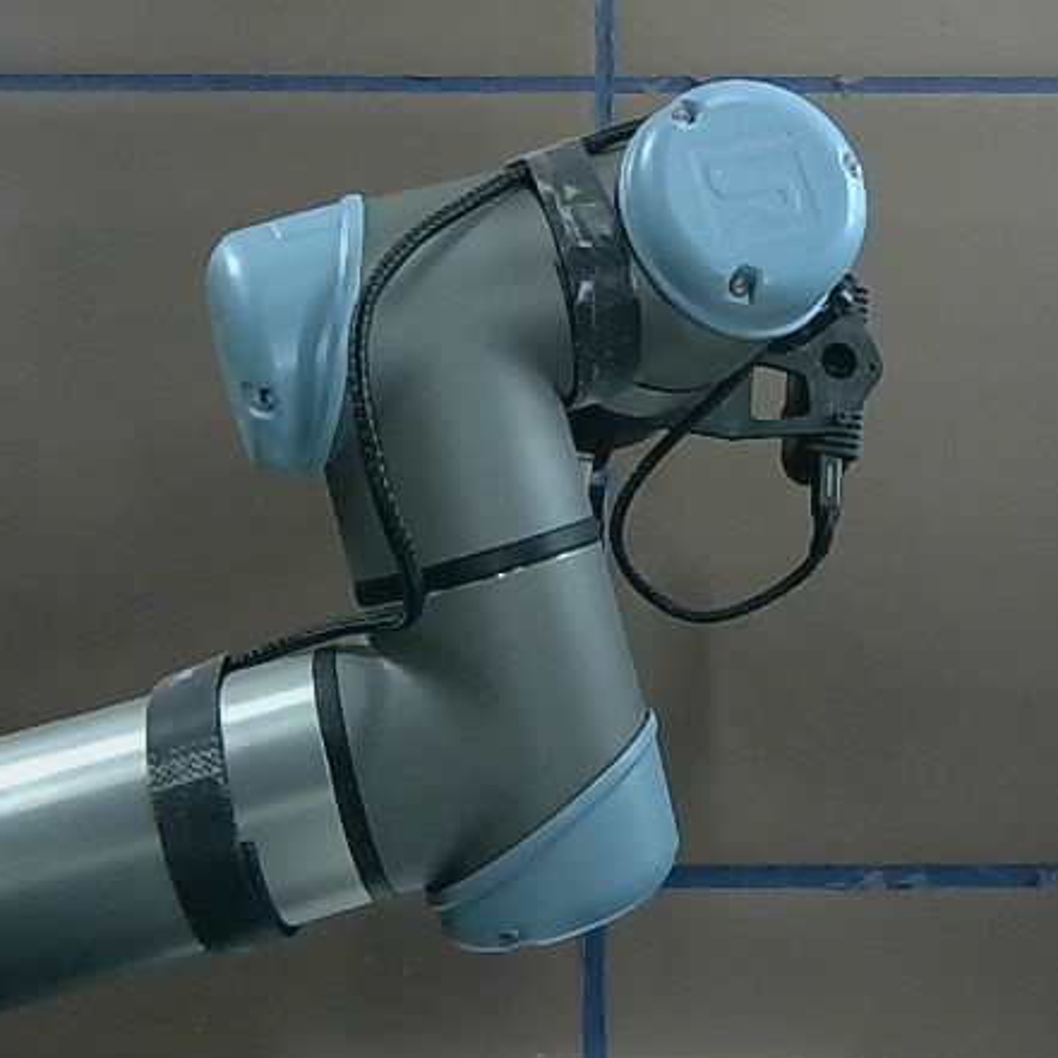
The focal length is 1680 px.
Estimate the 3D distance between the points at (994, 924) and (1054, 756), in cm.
8.0
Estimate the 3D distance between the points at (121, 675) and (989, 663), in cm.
40.9
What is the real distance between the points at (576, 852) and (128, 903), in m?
0.123
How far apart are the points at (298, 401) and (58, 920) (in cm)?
15.4
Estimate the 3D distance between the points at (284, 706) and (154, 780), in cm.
3.9
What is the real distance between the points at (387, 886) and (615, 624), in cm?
9.7
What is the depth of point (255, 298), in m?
0.469
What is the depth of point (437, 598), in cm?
47.3
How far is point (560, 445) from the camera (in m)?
0.494
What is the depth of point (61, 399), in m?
0.831
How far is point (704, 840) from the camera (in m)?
0.765
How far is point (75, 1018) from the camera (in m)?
0.734
